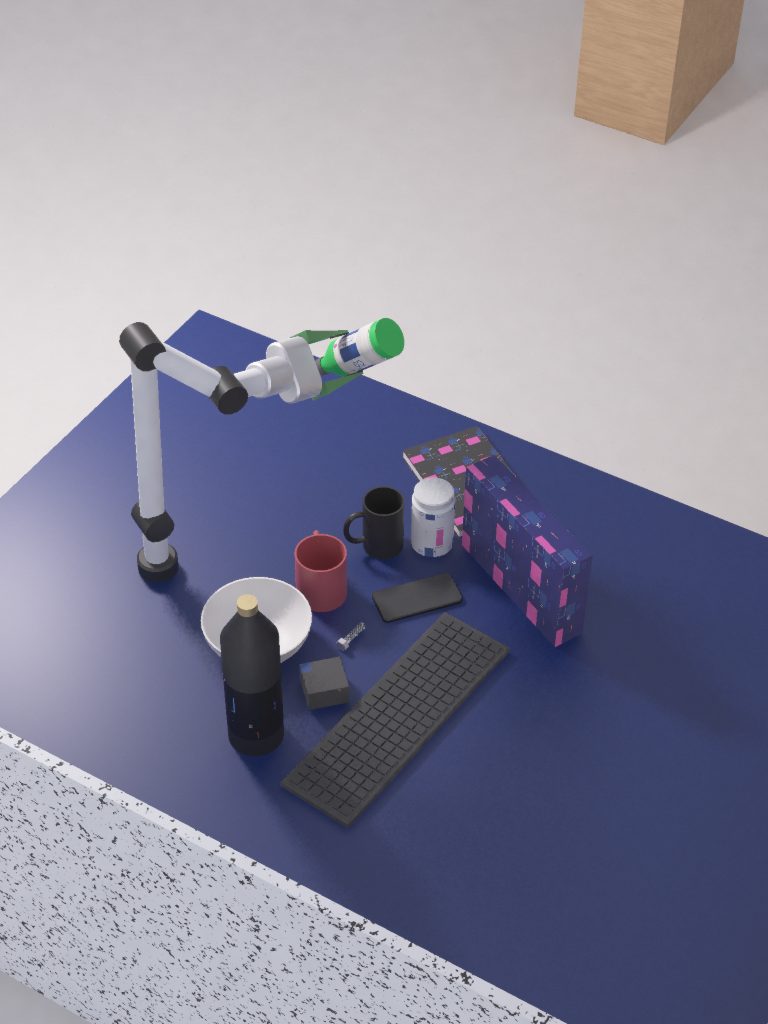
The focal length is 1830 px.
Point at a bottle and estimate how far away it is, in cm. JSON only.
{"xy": [362, 348], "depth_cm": 297.4}
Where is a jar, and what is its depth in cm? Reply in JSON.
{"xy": [433, 517], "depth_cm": 306.4}
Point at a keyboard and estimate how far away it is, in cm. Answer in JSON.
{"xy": [394, 719], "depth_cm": 287.4}
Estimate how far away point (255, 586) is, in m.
3.03
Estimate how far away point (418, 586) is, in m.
3.08
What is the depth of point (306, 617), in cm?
298.5
